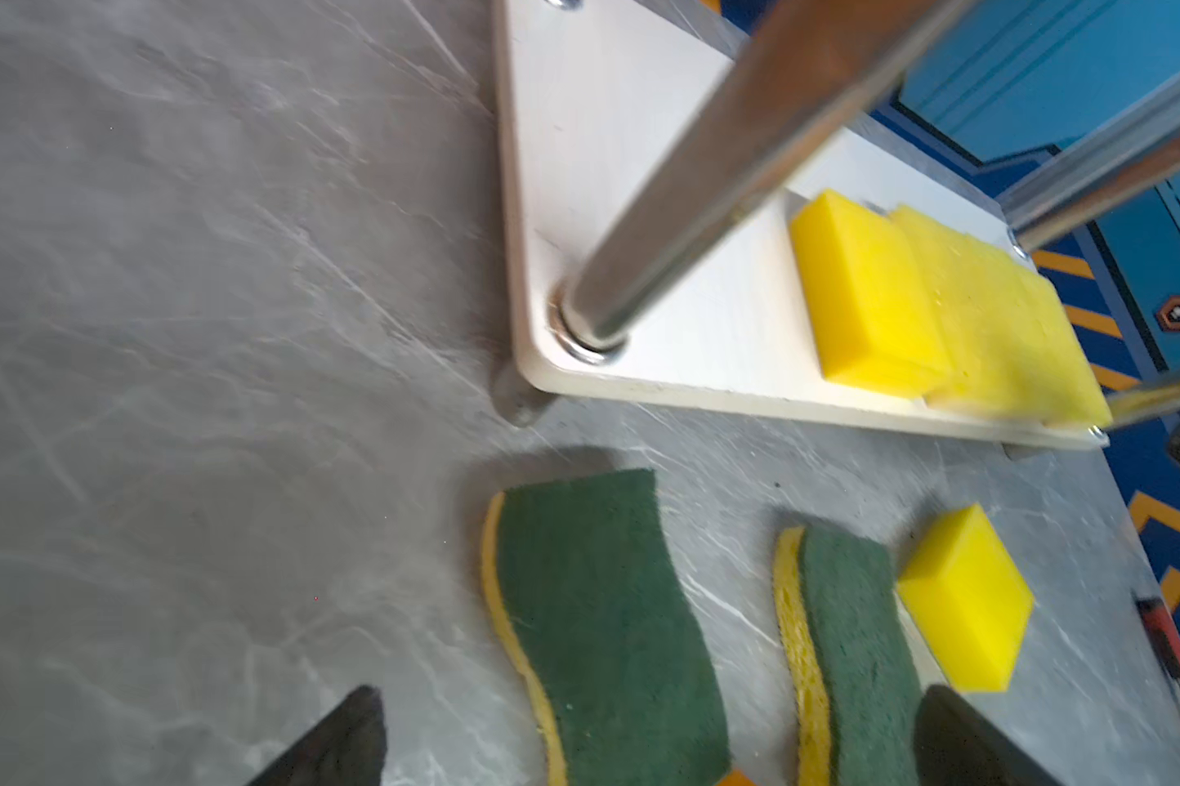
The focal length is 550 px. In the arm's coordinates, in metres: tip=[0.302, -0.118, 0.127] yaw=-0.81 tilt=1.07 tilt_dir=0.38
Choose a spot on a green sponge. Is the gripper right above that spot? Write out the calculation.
Green sponge: pixel (593, 618)
Spot straight below the gripper: (445, 721)
Offset right in the image: about 0.037 m
Offset up in the image: about 0.029 m
Image right, in the arm's axes = (cos(yaw), sin(yaw)) = (cos(-0.81), sin(-0.81)) = (0.689, -0.724)
Image up, in the arm's axes = (-sin(yaw), cos(yaw)) = (0.724, 0.689)
Move = offset right * image right + offset up * image up = 0.037 * (0.689, -0.724) + 0.029 * (0.724, 0.689) = (0.046, -0.007) m
Target = tip + move = (0.302, -0.118) + (0.046, -0.007) = (0.348, -0.125) m
Length of the move = sqrt(0.046^2 + (-0.007)^2) = 0.047 m
Lined up (within 0.02 m)? 0.047 >= 0.02, so no
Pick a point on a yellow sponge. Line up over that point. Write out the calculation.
Yellow sponge: pixel (963, 591)
Spot straight below the gripper: (445, 721)
Offset right in the image: about 0.270 m
Offset up in the image: about 0.058 m
Image right, in the arm's axes = (cos(yaw), sin(yaw)) = (cos(-0.81), sin(-0.81)) = (0.689, -0.724)
Image up, in the arm's axes = (-sin(yaw), cos(yaw)) = (0.724, 0.689)
Move = offset right * image right + offset up * image up = 0.270 * (0.689, -0.724) + 0.058 * (0.724, 0.689) = (0.228, -0.156) m
Target = tip + move = (0.302, -0.118) + (0.228, -0.156) = (0.530, -0.274) m
Length of the move = sqrt(0.228^2 + (-0.156)^2) = 0.276 m
Lined up to begin with (within 0.02 m)? 0.276 >= 0.02, so no
